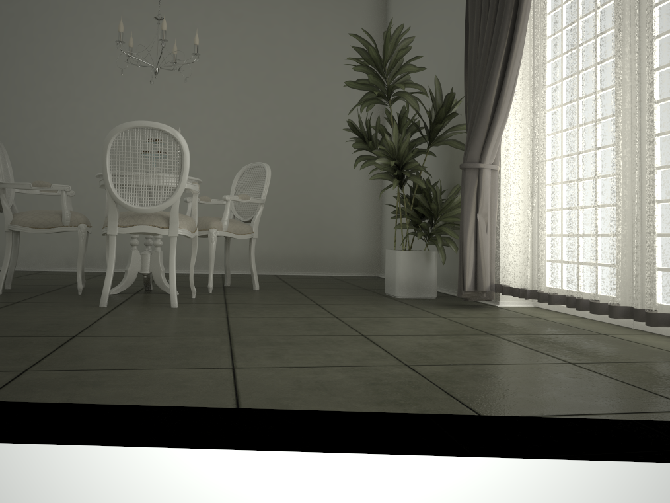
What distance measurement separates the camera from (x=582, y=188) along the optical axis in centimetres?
296

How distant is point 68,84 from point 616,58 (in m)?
5.60

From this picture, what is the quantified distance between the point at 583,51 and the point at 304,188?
4.17 meters

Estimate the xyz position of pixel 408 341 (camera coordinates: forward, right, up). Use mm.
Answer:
(2514, 309, -378)

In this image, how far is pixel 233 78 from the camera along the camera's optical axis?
6566 mm

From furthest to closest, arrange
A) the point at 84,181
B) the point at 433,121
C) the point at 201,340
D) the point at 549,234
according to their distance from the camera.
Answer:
the point at 84,181
the point at 433,121
the point at 549,234
the point at 201,340

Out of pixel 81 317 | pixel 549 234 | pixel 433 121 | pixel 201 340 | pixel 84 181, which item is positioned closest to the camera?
pixel 201 340

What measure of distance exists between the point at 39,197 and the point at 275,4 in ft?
11.2

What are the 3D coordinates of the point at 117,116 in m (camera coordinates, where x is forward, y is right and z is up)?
(6.33, -2.40, 1.49)

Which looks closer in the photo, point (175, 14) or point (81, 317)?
point (81, 317)

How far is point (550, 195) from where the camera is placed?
10.5 feet

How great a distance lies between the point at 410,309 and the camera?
3705 millimetres

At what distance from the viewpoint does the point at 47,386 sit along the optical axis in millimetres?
1630

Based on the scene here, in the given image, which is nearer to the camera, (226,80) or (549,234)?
(549,234)

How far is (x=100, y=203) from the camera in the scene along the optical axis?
20.8 feet

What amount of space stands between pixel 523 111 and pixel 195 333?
2.37m

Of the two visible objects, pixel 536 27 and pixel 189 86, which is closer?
pixel 536 27

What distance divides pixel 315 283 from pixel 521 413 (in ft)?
13.4

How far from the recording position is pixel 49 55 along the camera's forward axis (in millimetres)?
6173

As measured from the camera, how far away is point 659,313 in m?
2.46

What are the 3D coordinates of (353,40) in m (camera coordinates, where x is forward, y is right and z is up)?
(6.83, 0.22, 2.53)

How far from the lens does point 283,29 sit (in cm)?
666

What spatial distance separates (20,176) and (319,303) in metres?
4.12
